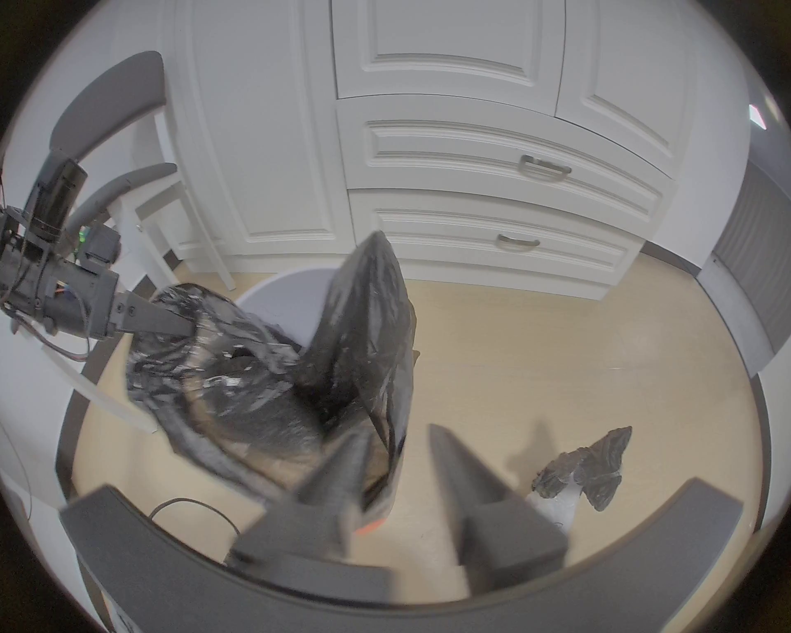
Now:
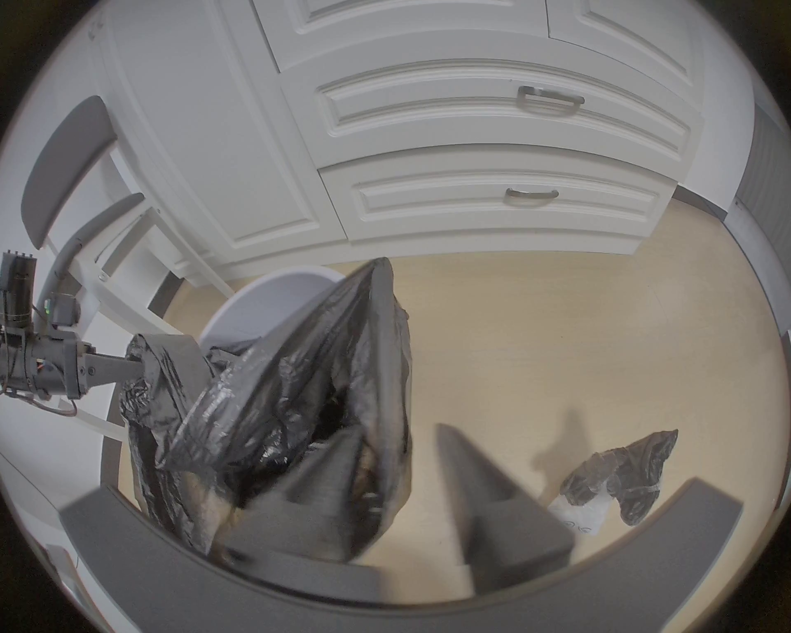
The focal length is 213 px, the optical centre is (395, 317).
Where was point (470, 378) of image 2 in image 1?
[454, 387]
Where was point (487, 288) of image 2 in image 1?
[473, 315]
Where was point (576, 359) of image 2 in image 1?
[545, 379]
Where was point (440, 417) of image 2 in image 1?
[431, 418]
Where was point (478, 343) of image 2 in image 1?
[462, 359]
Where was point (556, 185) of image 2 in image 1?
[539, 236]
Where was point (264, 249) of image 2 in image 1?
[276, 249]
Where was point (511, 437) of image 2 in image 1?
[487, 439]
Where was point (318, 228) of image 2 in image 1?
[333, 241]
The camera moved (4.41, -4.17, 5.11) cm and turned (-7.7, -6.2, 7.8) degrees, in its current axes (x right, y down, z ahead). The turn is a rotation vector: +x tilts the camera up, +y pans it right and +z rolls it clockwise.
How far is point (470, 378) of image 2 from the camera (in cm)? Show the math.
In image 1: (454, 387)
Lens distortion: small
With the camera's turn undone = (454, 387) rotated by (7.7, 6.2, -7.8) degrees = (485, 348)
Disparity in y = 348 - 378 = -30 px
Pixels from centre = 348 - 317 = 31 px
Depth = (focal length × move down - pixels from centre × move ahead) / disparity = (213 × (-4.17) - 31 × 5.11) / (-30) = (-888.21 - 158.41) / (-30) = -1046.62 / (-30) = 34.9 cm
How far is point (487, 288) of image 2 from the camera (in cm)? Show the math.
In image 1: (473, 315)
Lens distortion: small
With the camera's turn undone = (473, 315) rotated by (7.7, 6.2, -7.8) degrees = (499, 273)
Disparity in y = 273 - 288 = -15 px
Pixels from centre = 273 - 317 = -44 px
Depth = (focal length × move down - pixels from centre × move ahead) / disparity = (213 × (-4.17) - (-44) × 5.11) / (-15) = (-888.21 - (-224.84)) / (-15) = -663.37 / (-15) = 44.2 cm
